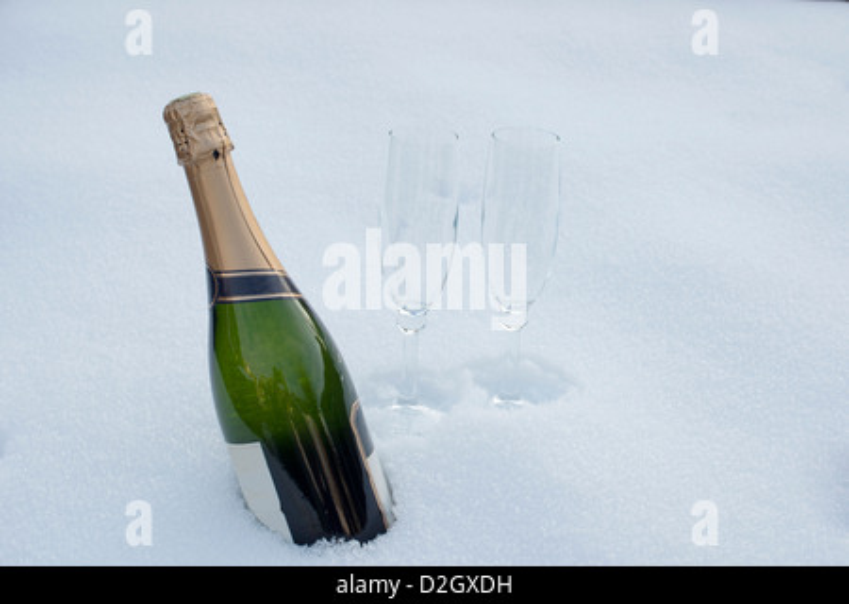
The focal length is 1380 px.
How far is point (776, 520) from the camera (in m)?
0.84
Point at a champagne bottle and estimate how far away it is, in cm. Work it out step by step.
Location: (276, 361)
Edges: (182, 97), (332, 538)
Span in pixels = √((332 − 182)² + (538 − 97)²) = 466 px
Actual span ≈ 28.7 cm
Depth = focal length × actual span ÷ span in pixels = 1380 × 28.7 ÷ 466 = 85.0 cm
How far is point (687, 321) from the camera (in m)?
1.04
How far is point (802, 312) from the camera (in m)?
1.05
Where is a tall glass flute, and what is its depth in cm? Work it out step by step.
Location: (414, 234)
Edges: (406, 408), (425, 131)
Span in pixels = √((425 − 406)² + (408 − 131)²) = 278 px
Actual span ≈ 17.1 cm
Depth = focal length × actual span ÷ span in pixels = 1380 × 17.1 ÷ 278 = 84.9 cm
